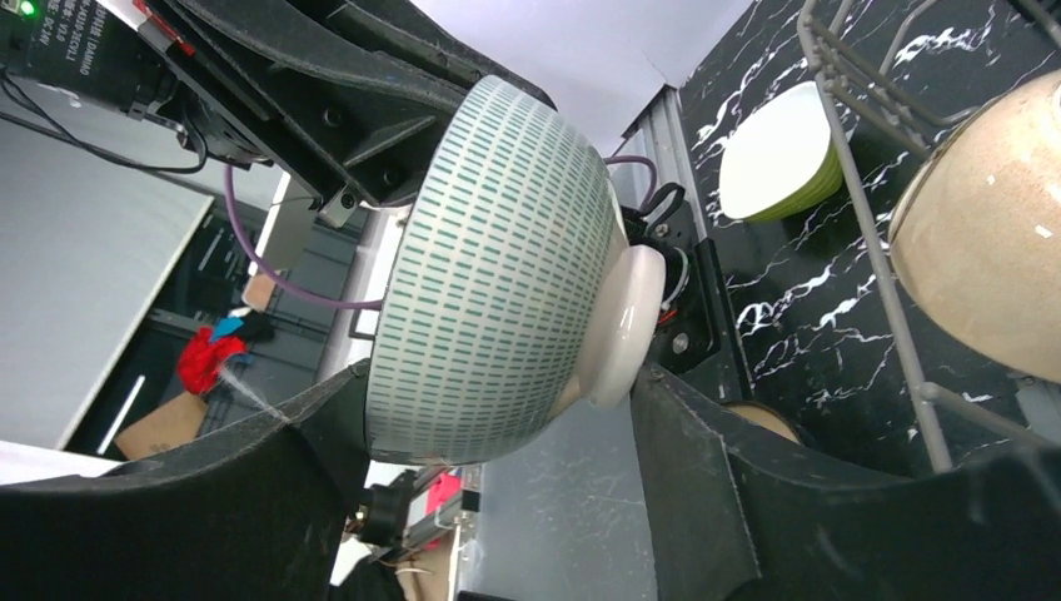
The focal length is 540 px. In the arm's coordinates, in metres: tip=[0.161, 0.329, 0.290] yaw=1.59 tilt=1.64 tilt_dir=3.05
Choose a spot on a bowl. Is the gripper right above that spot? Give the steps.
Bowl: at (778, 174)
Where the gripper would land: (1025, 564)
Offset right in the image ≈ 0.027 m (measured in the arm's xy plane; from this camera angle, the point appears left of the landing spot)
Offset up in the image ≈ 0.266 m
Image right, in the arm's axes = (cos(yaw), sin(yaw)) = (cos(1.59), sin(1.59)) = (-0.019, 1.000)
Image up, in the arm's axes = (-sin(yaw), cos(yaw)) = (-1.000, -0.019)
Move = offset right · image right + offset up · image up = 0.027 · (-0.019, 1.000) + 0.266 · (-1.000, -0.019) = (-0.267, 0.022) m
New position = tip + move = (0.161, 0.329) + (-0.267, 0.022) = (-0.106, 0.351) m
Distance to move = √((-0.267)² + 0.022²) = 0.268 m
Lined up (within 0.02 m)? 0.268 ≥ 0.02, so no
